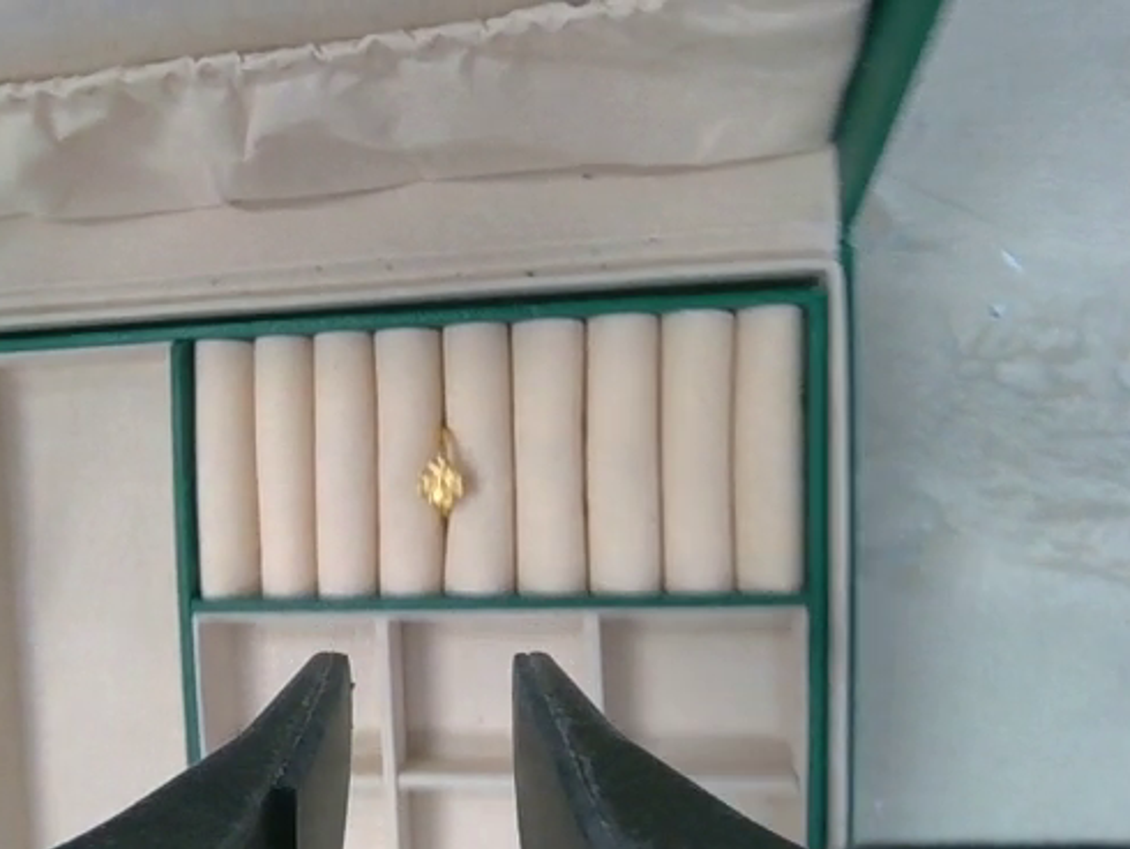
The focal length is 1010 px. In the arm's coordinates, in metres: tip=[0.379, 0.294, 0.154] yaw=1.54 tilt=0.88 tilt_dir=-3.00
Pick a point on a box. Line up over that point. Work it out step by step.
Box: pixel (540, 174)
Where the gripper would land: (506, 624)
Gap right in the picture ~ 0.008 m
Gap up in the picture ~ 0.098 m
Picture right, in the arm's axes = (cos(yaw), sin(yaw)) = (cos(1.54), sin(1.54)) = (0.031, 1.000)
Picture up, in the arm's axes = (-sin(yaw), cos(yaw)) = (-1.000, 0.031)
Move = gap right * picture right + gap up * picture up = 0.008 * (0.031, 1.000) + 0.098 * (-1.000, 0.031) = (-0.098, 0.011) m
New position = tip + move = (0.379, 0.294) + (-0.098, 0.011) = (0.281, 0.305) m
Length of the move = sqrt((-0.098)**2 + 0.011**2) = 0.099 m
Already lined up (within 0.02 m)? 0.099 >= 0.02, so no
